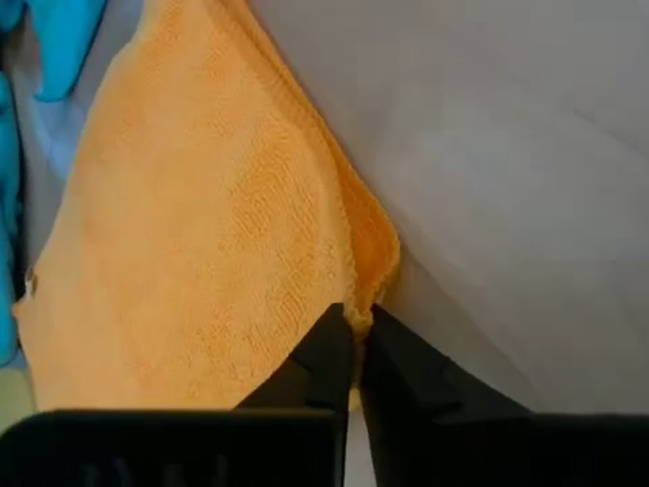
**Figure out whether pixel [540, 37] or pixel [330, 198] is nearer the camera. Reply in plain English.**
Closer: pixel [540, 37]

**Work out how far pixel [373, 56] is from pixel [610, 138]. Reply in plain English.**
About 6 cm.

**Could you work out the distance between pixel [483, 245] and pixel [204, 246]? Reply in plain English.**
It's about 10 cm.

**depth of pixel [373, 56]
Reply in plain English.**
Depth: 12 cm.

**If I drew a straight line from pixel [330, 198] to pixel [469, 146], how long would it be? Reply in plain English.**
About 4 cm apart.

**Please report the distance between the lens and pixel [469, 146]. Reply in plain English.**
10 cm.

